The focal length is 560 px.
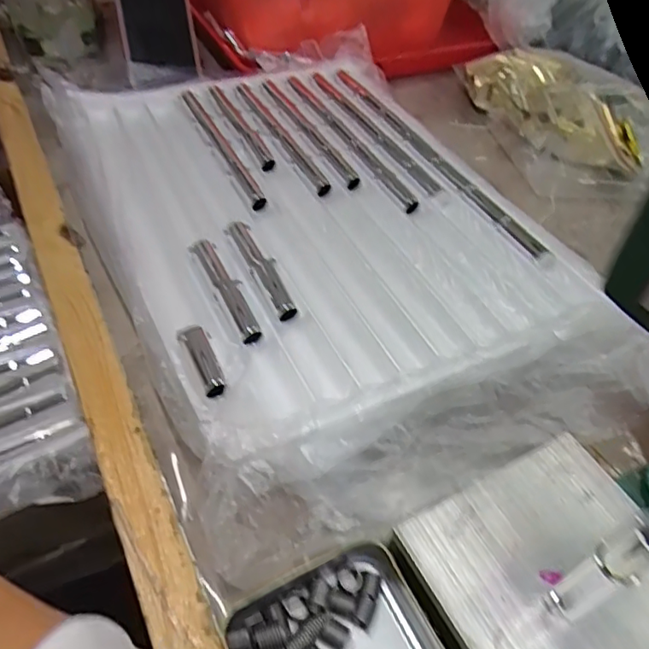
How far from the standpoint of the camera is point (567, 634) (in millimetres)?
246

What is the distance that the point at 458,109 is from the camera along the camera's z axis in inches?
27.54

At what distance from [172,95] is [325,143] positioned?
178mm

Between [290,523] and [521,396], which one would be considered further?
[521,396]

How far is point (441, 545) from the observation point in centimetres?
27.0

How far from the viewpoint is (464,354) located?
0.362 metres

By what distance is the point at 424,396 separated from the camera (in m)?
0.343

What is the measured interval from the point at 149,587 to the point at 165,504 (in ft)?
0.139

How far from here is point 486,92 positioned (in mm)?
663

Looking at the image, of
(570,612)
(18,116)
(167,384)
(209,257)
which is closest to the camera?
(570,612)

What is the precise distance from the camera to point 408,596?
293 millimetres

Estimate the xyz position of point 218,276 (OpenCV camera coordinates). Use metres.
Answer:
(-0.074, -0.034, 0.391)

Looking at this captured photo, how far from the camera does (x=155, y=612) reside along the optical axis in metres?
0.264

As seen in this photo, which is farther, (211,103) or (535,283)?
(211,103)

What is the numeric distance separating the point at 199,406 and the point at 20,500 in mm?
255

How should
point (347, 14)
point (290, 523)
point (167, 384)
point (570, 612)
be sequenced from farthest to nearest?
1. point (347, 14)
2. point (167, 384)
3. point (290, 523)
4. point (570, 612)

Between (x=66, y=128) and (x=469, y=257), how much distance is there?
357 mm

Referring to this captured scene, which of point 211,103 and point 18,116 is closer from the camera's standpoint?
point 211,103

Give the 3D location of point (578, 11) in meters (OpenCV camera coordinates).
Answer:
(0.314, -0.387, 0.693)

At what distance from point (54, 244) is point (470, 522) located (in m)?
0.350

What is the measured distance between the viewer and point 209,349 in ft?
1.133

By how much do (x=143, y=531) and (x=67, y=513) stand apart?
9.09 inches

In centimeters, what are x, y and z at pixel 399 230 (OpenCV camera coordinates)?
(6.0, -7.6, 45.4)
